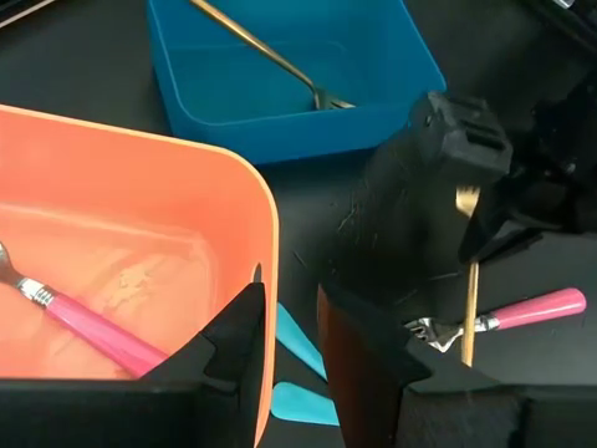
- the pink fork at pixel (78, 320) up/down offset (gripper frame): 2.5 in down
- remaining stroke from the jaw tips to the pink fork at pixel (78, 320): 3.4 in
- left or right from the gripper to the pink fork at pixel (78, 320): Left
